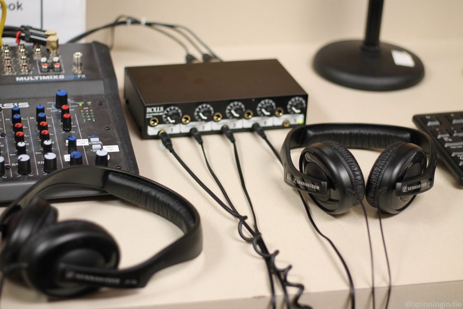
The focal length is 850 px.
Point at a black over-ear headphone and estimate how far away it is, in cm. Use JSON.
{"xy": [347, 173], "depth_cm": 83.3}
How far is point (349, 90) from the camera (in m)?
1.152
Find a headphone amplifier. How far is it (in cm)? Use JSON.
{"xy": [213, 97], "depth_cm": 99.5}
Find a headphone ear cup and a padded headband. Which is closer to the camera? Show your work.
Headphone ear cup: at (67, 252), depth ≈ 71.5 cm
Padded headband: at (351, 141), depth ≈ 98.7 cm
Depths: 71.5 < 98.7
Closer to the camera: headphone ear cup
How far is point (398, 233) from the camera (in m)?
0.852
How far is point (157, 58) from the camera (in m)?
1.210
